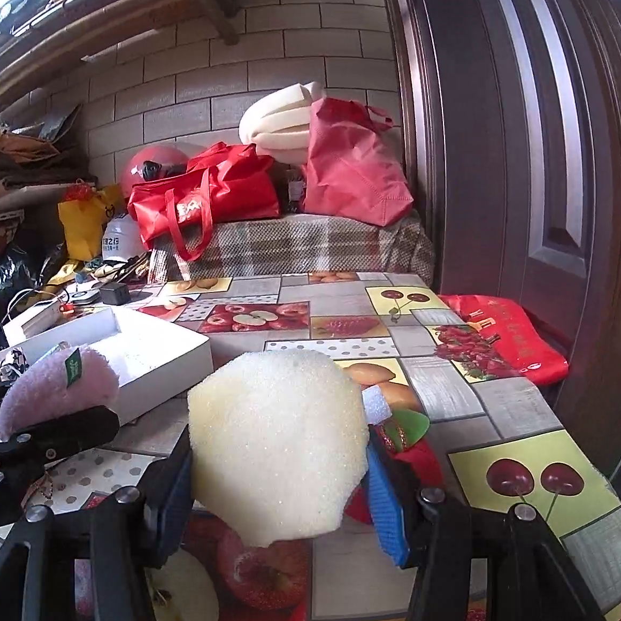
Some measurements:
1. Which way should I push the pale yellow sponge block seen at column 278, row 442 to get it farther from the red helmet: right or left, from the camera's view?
Right
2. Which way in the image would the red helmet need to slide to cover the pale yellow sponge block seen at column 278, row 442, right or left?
Right
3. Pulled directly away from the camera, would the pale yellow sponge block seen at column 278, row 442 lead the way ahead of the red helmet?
No
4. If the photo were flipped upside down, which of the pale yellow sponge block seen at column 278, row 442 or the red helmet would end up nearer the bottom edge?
The red helmet
